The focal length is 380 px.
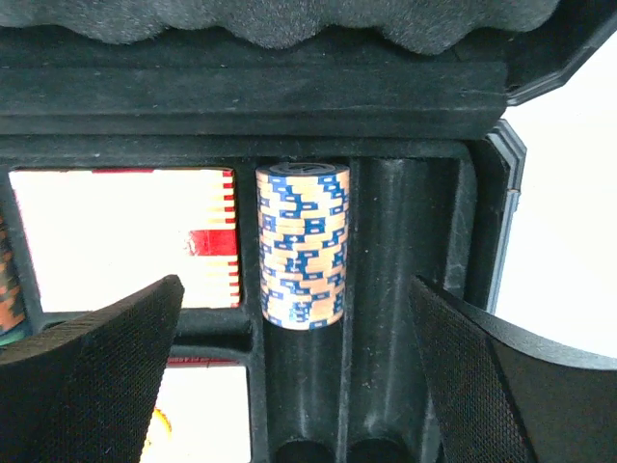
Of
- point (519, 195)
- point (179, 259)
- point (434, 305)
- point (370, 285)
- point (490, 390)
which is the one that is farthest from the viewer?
point (370, 285)

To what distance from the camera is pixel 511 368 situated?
75mm

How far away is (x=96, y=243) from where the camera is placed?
16.5 centimetres

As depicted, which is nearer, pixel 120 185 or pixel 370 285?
pixel 120 185

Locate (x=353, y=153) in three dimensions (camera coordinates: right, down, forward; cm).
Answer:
(1.6, -3.3, 14.9)

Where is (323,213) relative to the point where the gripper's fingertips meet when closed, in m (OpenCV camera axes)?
(0.011, -0.028, 0.002)

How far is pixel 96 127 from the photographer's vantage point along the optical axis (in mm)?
127

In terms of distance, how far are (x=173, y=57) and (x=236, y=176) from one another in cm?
5.3

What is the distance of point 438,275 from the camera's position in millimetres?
184

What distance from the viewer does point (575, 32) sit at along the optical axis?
0.370ft

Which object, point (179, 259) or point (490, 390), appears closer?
point (490, 390)

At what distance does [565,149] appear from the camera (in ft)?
0.652

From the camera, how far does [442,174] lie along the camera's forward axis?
0.170 metres

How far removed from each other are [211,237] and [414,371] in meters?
0.132

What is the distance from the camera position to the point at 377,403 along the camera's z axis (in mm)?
230

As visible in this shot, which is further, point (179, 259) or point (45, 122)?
point (179, 259)

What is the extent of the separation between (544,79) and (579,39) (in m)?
0.014

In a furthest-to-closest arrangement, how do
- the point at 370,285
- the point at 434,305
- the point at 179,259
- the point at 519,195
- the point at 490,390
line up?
1. the point at 370,285
2. the point at 179,259
3. the point at 519,195
4. the point at 434,305
5. the point at 490,390

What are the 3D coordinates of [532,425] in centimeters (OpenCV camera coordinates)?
(4.0, 3.5, 6.8)

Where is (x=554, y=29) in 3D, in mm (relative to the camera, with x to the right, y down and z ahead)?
(76, -64, 116)

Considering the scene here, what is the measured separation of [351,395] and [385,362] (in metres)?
0.027

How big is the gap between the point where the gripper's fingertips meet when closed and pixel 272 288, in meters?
0.019

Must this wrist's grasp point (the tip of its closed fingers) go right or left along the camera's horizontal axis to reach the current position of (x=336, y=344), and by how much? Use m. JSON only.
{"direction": "right", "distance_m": 0.020}

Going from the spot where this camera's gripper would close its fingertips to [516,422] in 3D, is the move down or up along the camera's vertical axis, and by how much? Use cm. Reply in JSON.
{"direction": "down", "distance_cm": 1.8}

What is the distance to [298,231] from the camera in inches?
5.96

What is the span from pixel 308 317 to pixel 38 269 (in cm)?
12.3
